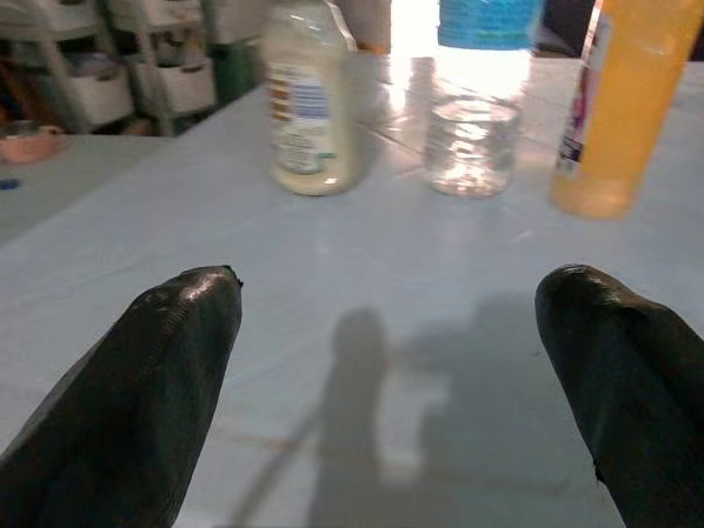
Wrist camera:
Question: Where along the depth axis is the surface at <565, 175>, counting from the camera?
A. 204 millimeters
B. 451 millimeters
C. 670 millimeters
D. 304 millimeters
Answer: D

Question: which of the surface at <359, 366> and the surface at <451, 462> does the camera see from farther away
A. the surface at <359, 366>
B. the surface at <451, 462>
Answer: A

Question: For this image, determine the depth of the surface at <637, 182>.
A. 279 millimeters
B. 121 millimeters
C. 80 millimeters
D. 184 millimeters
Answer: A

